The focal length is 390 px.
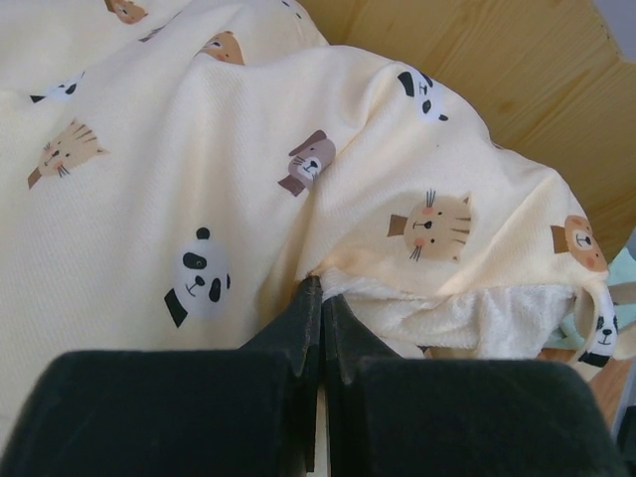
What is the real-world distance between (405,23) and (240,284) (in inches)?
10.77

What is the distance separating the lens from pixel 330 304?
116 mm

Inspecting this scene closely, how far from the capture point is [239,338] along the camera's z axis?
12.2 cm

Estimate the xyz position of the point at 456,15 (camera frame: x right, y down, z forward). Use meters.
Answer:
(0.095, -0.163, 0.276)

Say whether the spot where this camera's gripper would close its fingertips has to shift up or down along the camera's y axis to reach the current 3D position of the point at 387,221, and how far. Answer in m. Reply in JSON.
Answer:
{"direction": "up", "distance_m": 0.026}

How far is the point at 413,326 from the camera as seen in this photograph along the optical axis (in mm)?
142

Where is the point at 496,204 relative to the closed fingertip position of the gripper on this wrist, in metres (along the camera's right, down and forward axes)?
(0.068, -0.033, 0.002)

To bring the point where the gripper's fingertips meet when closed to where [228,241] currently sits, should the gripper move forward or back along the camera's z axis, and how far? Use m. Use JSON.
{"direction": "back", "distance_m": 0.021}

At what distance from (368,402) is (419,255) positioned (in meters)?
0.115

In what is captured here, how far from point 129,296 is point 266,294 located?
4.1cm

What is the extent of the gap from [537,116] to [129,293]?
11.03 inches

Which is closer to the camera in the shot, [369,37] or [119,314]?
[119,314]

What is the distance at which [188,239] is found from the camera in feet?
0.418

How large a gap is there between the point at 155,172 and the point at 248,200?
0.033 meters

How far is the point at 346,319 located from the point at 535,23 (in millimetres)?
251

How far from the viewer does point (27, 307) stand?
0.357ft

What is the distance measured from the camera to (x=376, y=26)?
32.2cm

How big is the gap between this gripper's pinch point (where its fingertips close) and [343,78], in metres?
0.086

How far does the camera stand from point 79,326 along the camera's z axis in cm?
11.0

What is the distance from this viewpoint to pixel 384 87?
15.7 centimetres

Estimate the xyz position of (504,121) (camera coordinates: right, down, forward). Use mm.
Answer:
(135, -90, 288)

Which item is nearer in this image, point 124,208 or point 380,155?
point 124,208

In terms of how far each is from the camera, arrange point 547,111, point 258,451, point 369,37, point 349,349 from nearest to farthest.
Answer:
point 258,451, point 349,349, point 547,111, point 369,37

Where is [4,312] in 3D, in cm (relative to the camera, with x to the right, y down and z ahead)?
(-9.0, 2.0, 10.8)

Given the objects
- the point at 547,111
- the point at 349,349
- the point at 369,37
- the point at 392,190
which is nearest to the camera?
the point at 349,349

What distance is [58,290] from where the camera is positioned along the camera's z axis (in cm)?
11.1
